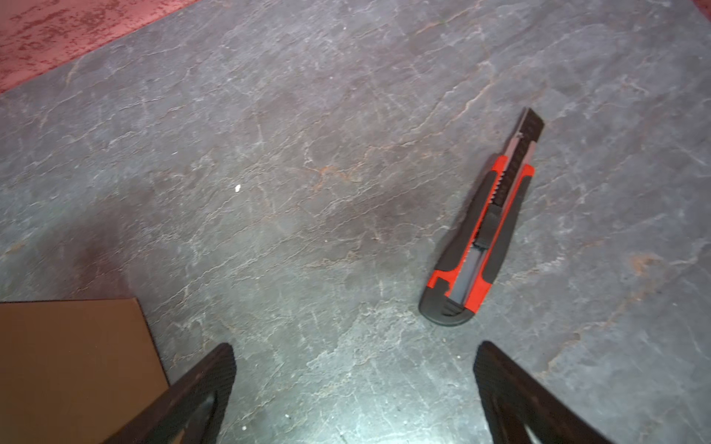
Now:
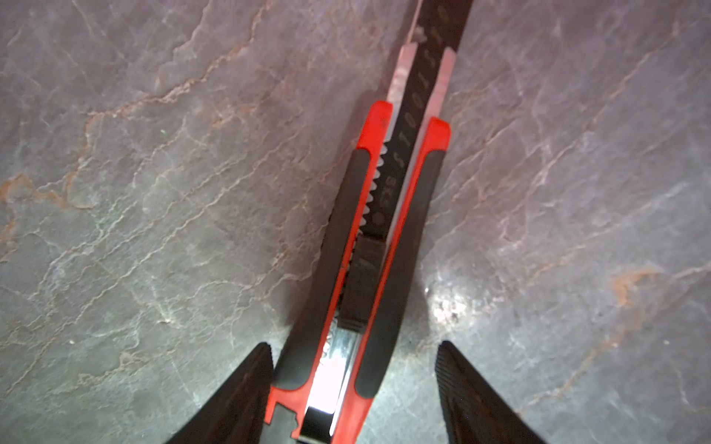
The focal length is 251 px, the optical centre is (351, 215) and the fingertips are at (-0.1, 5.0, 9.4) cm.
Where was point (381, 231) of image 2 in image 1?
[500, 204]
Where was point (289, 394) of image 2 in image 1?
[446, 273]
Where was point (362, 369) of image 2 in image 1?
[486, 268]
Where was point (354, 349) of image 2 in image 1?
[480, 260]
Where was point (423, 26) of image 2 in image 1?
[522, 132]
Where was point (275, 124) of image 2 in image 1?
[449, 160]
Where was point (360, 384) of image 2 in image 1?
[485, 274]
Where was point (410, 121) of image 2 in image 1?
[514, 165]
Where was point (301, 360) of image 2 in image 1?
[453, 257]
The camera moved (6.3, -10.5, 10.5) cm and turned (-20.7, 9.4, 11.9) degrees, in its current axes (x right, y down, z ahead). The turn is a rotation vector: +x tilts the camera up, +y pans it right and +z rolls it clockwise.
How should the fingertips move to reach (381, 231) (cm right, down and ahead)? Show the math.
In image 1: (500, 204)
Lens distortion: small
Corrected for the turn = (500, 204) rotated by (20.7, -9.4, -11.9) degrees = (446, 84)
Shift in y = 84 - 231 = -147 px
Pixels from centre = 84 - 215 = -131 px
Depth = (focal length × move down - pixels from centre × move ahead) / shift = (251 × (-10.5) - (-131) × 10.5) / (-147) = (-2635.5 - (-1375.5)) / (-147) = -1260 / (-147) = 8.6 cm
Right of the camera = (x - centre x) × depth / focal length = (381 - 351) × 8.6 / 251 = 1.0 cm
Down from the camera = (y - centre y) × depth / focal length = (231 - 215) × 8.6 / 251 = 0.5 cm
Offset = (right, down, depth) - fingertips = (1.0, 0.5, 8.6) - (-0.1, 5.0, 9.4) = (1.1, -4.5, -0.8) cm
Would closing now pinch that exact spot? no
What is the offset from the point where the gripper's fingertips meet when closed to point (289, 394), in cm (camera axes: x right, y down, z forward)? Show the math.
In image 1: (446, 273)
Lens distortion: small
Corrected for the turn = (446, 273) rotated by (20.7, -9.4, -11.9) degrees = (401, 165)
Shift in y = 165 - 394 = -229 px
Pixels from centre = 165 - 215 = -50 px
Depth = (focal length × move down - pixels from centre × move ahead) / shift = (251 × (-10.5) - (-50) × 10.5) / (-229) = (-2635.5 - (-525)) / (-229) = -2110.5 / (-229) = 9.2 cm
Right of the camera ≈ -2.3 cm
Down from the camera ≈ 6.2 cm
Offset = (right, down, depth) - fingertips = (-2.3, 6.2, 9.2) - (-0.1, 5.0, 9.4) = (-2.2, 1.2, -0.2) cm
Would closing now pinch that exact spot? maybe
